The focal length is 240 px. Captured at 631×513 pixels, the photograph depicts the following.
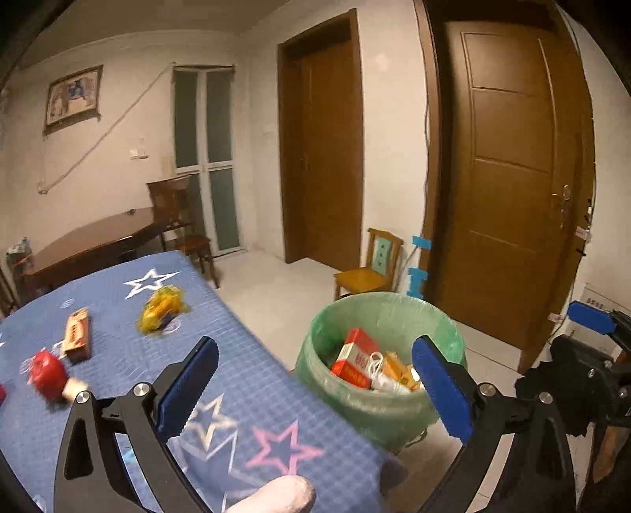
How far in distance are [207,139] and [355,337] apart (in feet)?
7.802

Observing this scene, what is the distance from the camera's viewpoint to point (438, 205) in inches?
43.51

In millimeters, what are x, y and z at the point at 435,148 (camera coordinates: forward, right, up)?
(973, 588, 590)

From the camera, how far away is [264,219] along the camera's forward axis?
236.4 cm

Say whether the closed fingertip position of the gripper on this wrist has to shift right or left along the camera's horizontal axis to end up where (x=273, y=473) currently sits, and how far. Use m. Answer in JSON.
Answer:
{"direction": "left", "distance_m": 0.035}

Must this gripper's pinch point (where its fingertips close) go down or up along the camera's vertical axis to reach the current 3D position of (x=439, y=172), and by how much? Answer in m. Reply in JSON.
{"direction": "up", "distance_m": 0.515}

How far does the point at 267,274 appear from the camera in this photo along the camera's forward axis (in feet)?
6.784

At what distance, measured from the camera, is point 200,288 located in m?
0.430

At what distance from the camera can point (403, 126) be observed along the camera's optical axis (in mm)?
1050

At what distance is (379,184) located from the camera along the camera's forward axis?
1290 mm

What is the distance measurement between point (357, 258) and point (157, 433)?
1.713 m

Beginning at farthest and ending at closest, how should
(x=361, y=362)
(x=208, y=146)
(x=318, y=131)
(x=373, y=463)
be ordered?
(x=208, y=146) > (x=318, y=131) > (x=361, y=362) > (x=373, y=463)

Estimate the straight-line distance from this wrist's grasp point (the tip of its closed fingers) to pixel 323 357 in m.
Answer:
0.261

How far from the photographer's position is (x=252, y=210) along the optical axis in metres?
2.459

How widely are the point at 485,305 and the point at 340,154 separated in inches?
56.61

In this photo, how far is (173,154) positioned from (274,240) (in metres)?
1.309

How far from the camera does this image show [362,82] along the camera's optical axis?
1.107 metres

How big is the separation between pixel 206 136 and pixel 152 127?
1.893ft

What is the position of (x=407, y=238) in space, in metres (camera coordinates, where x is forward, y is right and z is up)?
(1.261, 0.508, 0.171)

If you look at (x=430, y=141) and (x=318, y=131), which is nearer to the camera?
(x=430, y=141)

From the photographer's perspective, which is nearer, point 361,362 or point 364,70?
point 361,362

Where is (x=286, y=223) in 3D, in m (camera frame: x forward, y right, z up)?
(2.104, -0.258, 0.406)

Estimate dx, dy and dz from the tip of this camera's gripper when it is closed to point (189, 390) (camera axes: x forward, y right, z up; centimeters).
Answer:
(-5.8, -4.7, -1.0)

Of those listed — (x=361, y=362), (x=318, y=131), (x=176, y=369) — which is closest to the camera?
(x=176, y=369)

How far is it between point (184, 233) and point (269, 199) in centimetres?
86.4

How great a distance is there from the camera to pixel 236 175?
2219 millimetres

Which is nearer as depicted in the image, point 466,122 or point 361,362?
point 361,362
